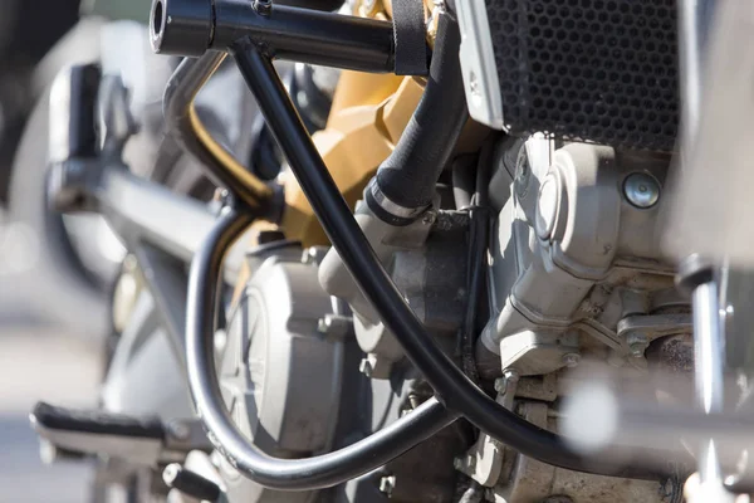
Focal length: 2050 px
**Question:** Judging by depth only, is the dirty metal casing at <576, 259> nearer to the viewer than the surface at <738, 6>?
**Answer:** No

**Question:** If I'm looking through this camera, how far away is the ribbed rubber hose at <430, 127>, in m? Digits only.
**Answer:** 1.562

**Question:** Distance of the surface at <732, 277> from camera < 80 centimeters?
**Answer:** No

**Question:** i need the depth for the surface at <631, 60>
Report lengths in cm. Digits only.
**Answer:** 144.8

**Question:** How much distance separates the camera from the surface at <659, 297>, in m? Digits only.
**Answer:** 1.551

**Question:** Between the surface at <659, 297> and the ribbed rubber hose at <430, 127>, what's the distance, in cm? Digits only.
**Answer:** 21.6

